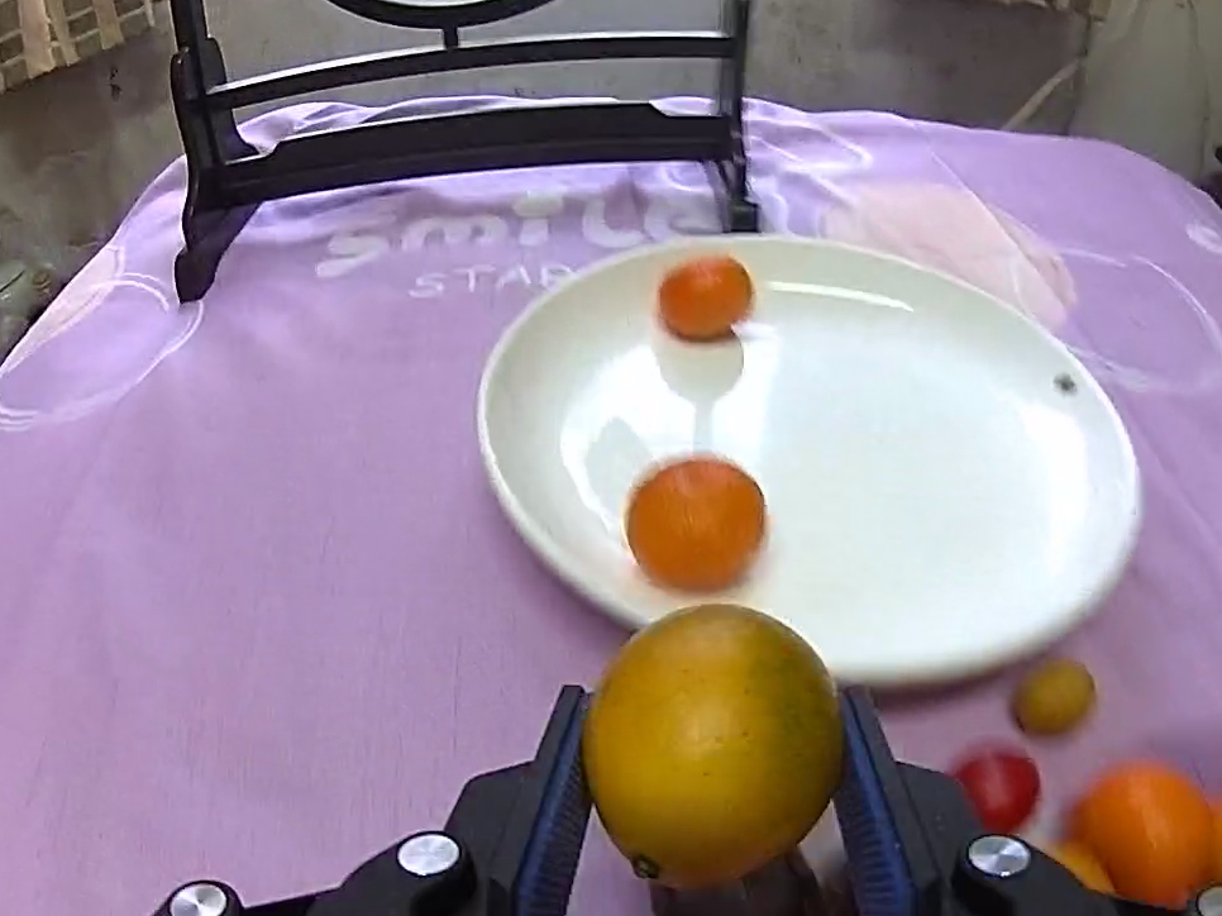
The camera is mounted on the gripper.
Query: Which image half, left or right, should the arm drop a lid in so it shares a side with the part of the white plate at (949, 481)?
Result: Right
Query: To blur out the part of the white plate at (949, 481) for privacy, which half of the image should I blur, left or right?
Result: Right
